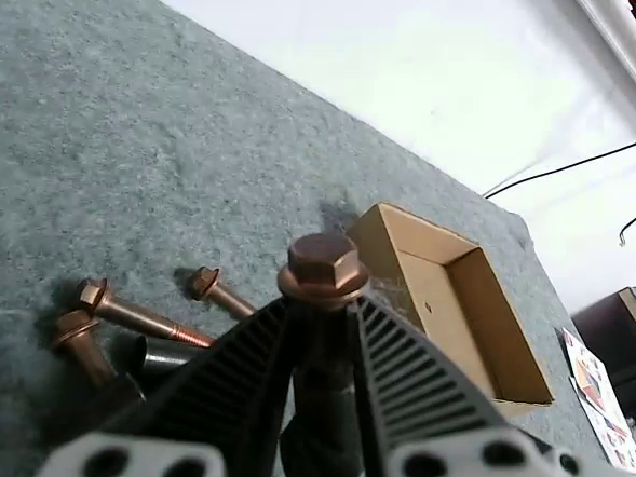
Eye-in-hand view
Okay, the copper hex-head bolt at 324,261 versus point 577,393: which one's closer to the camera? the copper hex-head bolt at 324,261
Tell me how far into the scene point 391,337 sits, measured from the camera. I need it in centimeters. 11 cm
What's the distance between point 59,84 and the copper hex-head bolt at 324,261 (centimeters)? 24 cm
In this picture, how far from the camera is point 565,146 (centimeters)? 64 cm
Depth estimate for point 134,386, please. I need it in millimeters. 187 mm
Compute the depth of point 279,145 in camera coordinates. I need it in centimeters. 40 cm
